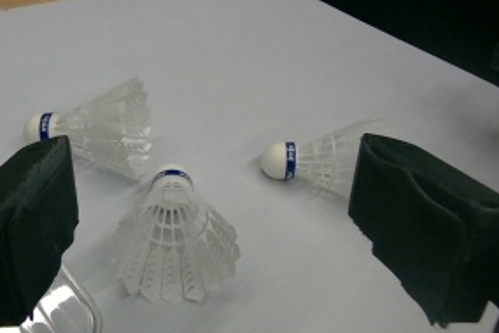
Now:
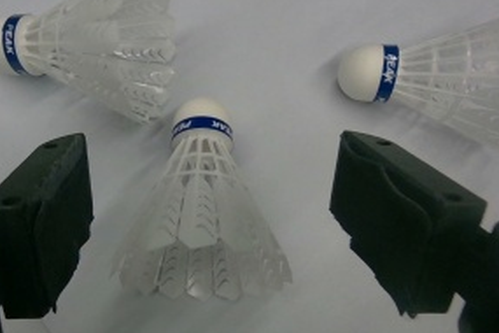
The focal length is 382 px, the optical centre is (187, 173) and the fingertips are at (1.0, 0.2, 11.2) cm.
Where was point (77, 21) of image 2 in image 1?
[92, 121]
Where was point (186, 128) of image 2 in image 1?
[161, 176]
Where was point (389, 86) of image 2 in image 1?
[293, 164]
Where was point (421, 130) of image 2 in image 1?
[322, 199]
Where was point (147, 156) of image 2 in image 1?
[131, 206]
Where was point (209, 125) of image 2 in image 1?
[177, 174]
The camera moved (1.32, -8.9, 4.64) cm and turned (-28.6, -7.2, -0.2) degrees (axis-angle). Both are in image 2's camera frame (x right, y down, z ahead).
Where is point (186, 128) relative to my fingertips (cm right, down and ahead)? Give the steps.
In image 1: (161, 176)
Lens distortion: small
Without the rotation = (161, 176) rotated by (28.6, 7.2, 0.2) degrees = (210, -32)
Parallax in y = -32 - 128 = -160 px
Pixels from centre = -32 - 173 = -205 px
Depth = (focal length × move down - pixels from centre × move ahead) / parallax = (382 × (-8.9) - (-205) × 4.64) / (-160) = (-3399.8 - (-951.2)) / (-160) = -2448.6 / (-160) = 15.3 cm
Right of the camera = (x - centre x) × depth / focal length = (186 - 187) × 15.3 / 382 = 0.0 cm
Down from the camera = (y - centre y) × depth / focal length = (128 - 173) × 15.3 / 382 = -1.8 cm
Offset = (right, down, depth) - fingertips = (0.0, -1.8, 15.3) - (1.0, 0.2, 11.2) = (-1.0, -2.0, 4.1) cm
If I closed now, would that point be between the fingertips? no
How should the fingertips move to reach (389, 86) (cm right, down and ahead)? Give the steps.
In image 1: (293, 164)
Lens distortion: small
Without the rotation = (293, 164) rotated by (28.6, 7.2, 0.2) degrees = (370, -53)
Parallax in y = -53 - 86 = -139 px
Pixels from centre = -53 - 173 = -226 px
Depth = (focal length × move down - pixels from centre × move ahead) / parallax = (382 × (-8.9) - (-226) × 4.64) / (-139) = (-3399.8 - (-1048.64)) / (-139) = -2351.16 / (-139) = 16.9 cm
Right of the camera = (x - centre x) × depth / focal length = (389 - 187) × 16.9 / 382 = 8.9 cm
Down from the camera = (y - centre y) × depth / focal length = (86 - 173) × 16.9 / 382 = -3.8 cm
Offset = (right, down, depth) - fingertips = (8.9, -3.8, 16.9) - (1.0, 0.2, 11.2) = (7.9, -4.0, 5.7) cm
If I closed now, would that point be between the fingertips? no
